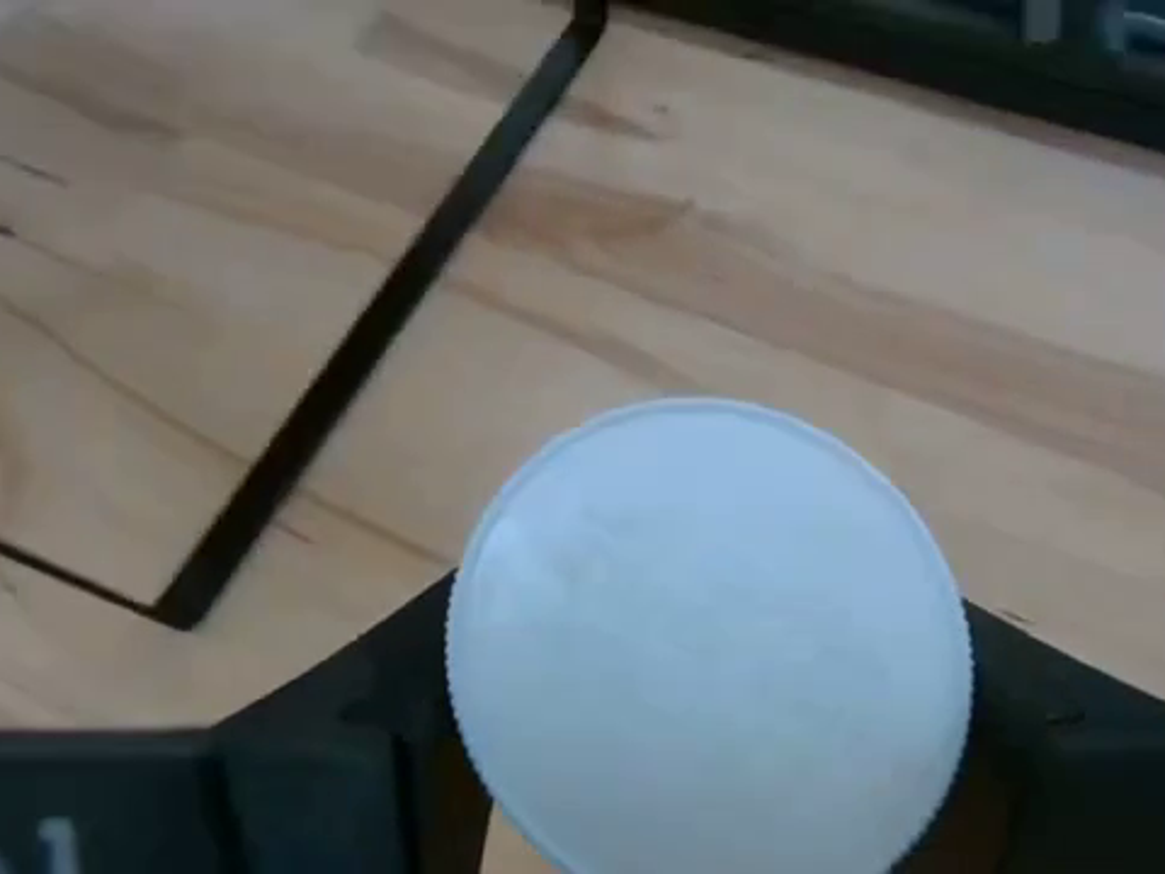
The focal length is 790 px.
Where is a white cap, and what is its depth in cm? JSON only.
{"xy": [712, 666], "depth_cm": 6.6}
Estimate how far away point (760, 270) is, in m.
0.197
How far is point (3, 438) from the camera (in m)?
0.192
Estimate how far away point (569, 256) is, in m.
0.204
